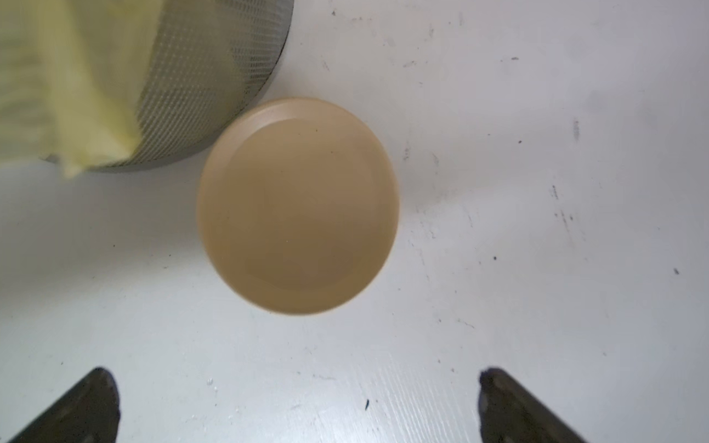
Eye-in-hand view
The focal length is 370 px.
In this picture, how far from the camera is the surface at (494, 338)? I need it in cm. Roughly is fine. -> Estimated at 24cm.
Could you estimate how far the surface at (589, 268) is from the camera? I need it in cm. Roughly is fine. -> 26cm.
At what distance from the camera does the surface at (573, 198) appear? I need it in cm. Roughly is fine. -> Approximately 26cm.
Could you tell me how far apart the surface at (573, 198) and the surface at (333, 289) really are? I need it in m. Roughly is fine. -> Roughly 0.19m in a straight line.
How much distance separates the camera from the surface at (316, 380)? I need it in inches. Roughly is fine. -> Roughly 8in from the viewpoint.
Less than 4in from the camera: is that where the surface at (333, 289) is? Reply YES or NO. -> NO
